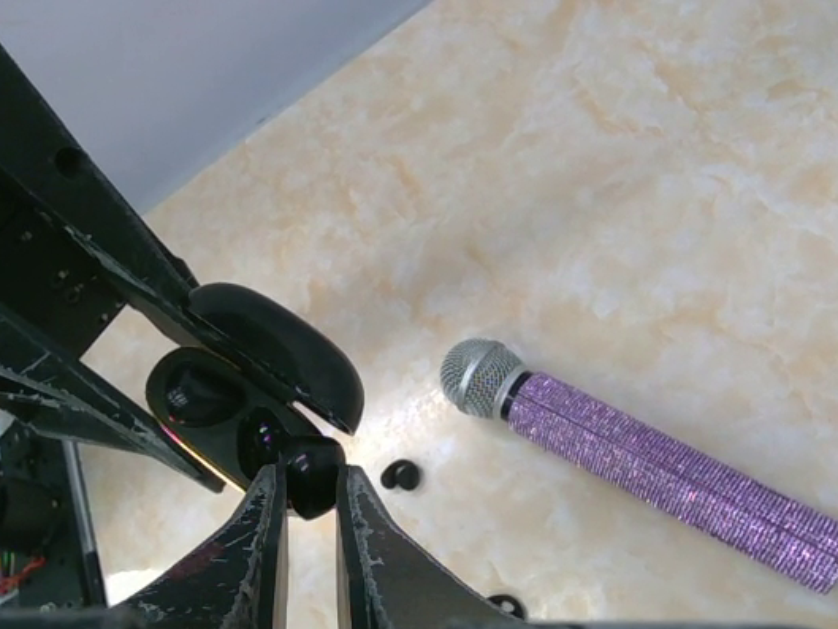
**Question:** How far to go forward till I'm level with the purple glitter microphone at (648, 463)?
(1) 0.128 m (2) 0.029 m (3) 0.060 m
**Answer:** 1

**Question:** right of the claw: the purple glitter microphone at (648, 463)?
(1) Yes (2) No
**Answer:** 1

